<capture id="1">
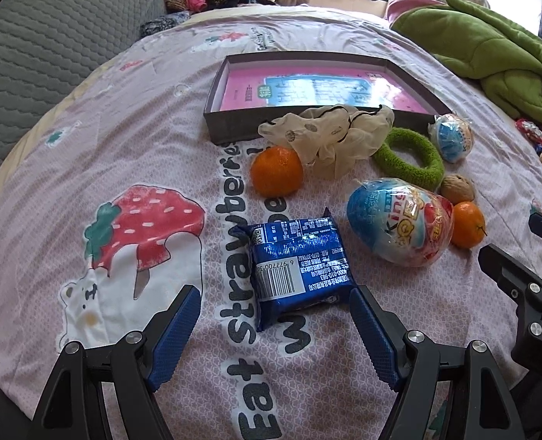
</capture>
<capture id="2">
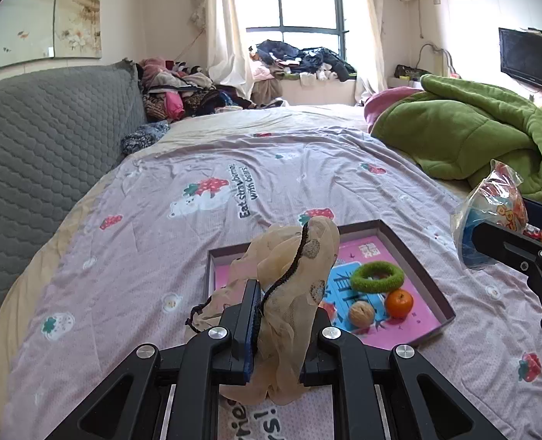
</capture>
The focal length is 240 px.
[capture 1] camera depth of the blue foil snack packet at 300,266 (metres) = 0.132
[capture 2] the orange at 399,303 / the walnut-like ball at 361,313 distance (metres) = 0.052
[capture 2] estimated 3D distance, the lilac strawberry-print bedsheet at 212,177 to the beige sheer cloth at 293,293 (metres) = 0.588
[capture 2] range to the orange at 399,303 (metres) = 0.251
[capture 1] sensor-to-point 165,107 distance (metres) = 0.278
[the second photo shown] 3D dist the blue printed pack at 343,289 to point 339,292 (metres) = 0.008
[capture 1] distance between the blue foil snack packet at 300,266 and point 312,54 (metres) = 0.386
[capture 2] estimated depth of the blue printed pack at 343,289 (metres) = 0.314
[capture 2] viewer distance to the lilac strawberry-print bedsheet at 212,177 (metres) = 0.626
